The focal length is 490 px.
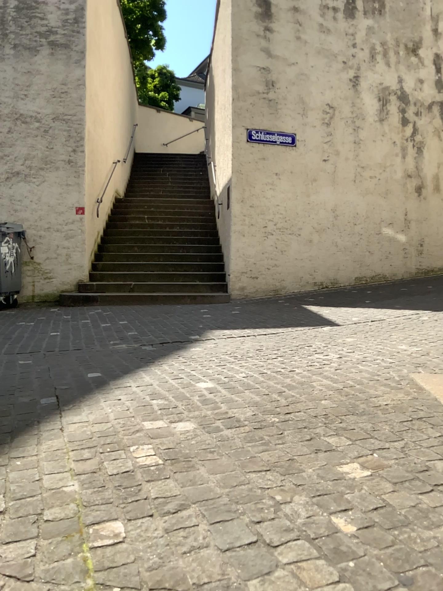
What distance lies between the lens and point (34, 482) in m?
1.60

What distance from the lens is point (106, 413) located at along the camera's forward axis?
7.44 ft

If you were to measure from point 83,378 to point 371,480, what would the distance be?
6.32 ft

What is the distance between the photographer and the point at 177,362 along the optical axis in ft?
11.4

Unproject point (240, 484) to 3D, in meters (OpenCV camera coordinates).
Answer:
(0.06, 0.62, 1.59)

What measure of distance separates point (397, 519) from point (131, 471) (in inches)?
33.9

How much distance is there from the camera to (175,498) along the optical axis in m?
1.50

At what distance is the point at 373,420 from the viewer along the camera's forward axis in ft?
7.17

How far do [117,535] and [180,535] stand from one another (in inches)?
6.6

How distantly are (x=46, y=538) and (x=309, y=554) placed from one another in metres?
0.69

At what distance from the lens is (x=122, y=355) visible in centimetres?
382

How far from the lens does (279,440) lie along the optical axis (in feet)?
6.40

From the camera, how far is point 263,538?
4.27 ft

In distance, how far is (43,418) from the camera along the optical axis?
2.19m

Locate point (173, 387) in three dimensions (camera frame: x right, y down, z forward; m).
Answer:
(-0.28, 0.52, 2.73)

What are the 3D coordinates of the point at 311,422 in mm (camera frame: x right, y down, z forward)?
(392, 566, 2156)
